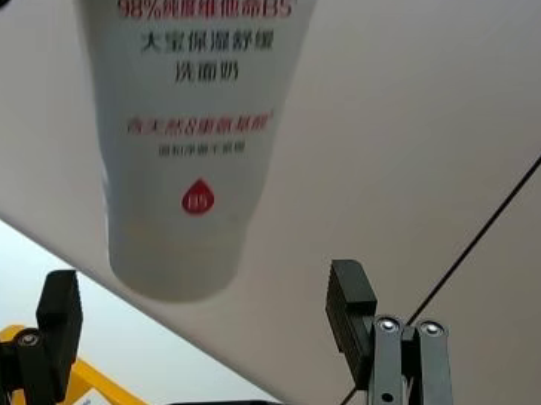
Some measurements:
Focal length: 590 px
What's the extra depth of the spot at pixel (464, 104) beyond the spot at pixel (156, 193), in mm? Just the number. 347
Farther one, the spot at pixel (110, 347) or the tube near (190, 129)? spot at pixel (110, 347)
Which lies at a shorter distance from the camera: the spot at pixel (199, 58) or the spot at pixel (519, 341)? spot at pixel (199, 58)
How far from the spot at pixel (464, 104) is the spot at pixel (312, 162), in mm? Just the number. 130
